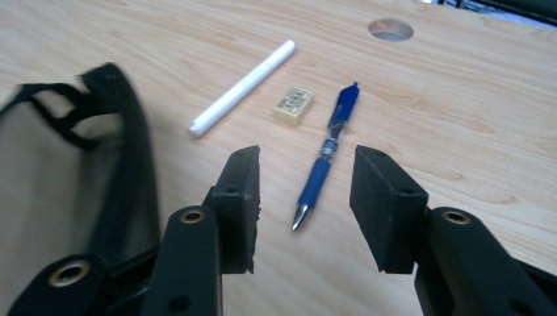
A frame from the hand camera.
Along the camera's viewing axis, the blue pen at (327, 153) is 20.4 centimeters out.
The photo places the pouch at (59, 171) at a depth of 21.4 centimeters.
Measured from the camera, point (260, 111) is 24.7 centimeters away.
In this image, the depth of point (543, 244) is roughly 17.2 centimeters.
